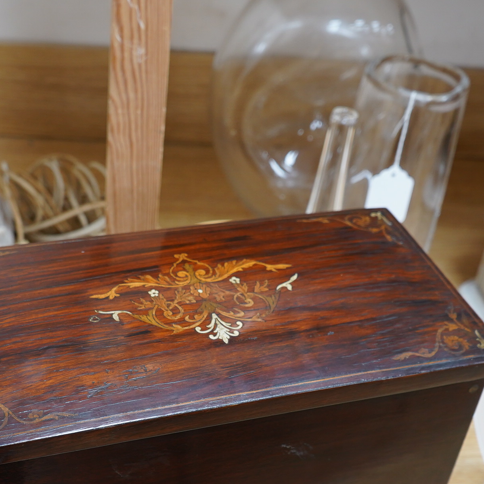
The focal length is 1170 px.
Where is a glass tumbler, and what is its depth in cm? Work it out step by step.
Position in the image: (406, 139)
Opposite edges: (397, 218), (416, 58)
Apparent size = √((416 − 397)² + (218 − 58)²) = 161 px
Actual size ≈ 11.9 cm
Depth = focal length × actual size ÷ apparent size = 1170 × 11.9 ÷ 161 = 86.5 cm
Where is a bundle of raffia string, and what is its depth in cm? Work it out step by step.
Position in the image: (56, 199)
Opposite edges: (4, 198), (105, 198)
Apparent size = 105 − 4 = 101 px
Actual size ≈ 8.4 cm
Depth = focal length × actual size ÷ apparent size = 1170 × 8.4 ÷ 101 = 97.3 cm
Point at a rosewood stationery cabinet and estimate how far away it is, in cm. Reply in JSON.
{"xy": [184, 440], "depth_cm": 61.7}
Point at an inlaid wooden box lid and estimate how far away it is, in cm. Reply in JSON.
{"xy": [179, 330], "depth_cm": 63.8}
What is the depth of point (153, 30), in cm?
73.3
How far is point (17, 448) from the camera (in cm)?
58.2
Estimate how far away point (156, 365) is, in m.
0.62
